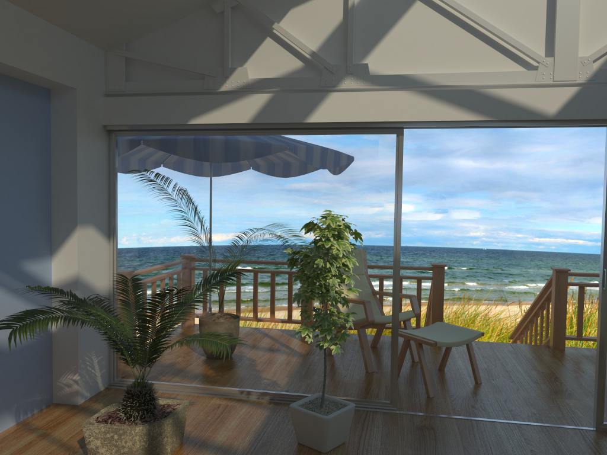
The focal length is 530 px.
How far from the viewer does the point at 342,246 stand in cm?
314

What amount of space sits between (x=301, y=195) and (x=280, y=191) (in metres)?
0.16

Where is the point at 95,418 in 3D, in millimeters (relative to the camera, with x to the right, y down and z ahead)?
(-1154, 1058, 2911)

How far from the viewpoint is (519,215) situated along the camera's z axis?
31.6 ft

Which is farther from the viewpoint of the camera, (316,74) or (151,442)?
(316,74)

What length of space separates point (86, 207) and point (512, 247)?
8060 mm

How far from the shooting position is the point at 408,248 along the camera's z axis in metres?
10.1

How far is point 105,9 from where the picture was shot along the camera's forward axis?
3.38m

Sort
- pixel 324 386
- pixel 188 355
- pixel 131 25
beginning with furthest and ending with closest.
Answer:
pixel 188 355, pixel 131 25, pixel 324 386

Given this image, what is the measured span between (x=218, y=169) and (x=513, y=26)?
222cm

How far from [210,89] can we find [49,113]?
3.64ft

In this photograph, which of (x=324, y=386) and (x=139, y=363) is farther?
(x=324, y=386)

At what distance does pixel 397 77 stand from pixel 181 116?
154 cm

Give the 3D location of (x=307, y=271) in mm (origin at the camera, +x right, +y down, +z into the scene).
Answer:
(26, 263, 3128)

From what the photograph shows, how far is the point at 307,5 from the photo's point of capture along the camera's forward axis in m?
3.67

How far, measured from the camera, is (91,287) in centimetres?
382

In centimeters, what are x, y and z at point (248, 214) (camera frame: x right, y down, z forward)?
(-40, -9, 384)

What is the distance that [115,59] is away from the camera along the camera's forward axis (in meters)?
3.90

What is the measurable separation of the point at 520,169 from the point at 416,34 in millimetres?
6840

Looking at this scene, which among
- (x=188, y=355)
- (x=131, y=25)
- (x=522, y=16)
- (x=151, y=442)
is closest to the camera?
(x=151, y=442)

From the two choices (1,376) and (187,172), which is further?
(187,172)

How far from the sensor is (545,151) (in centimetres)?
944

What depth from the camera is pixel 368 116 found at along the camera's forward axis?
3533 mm
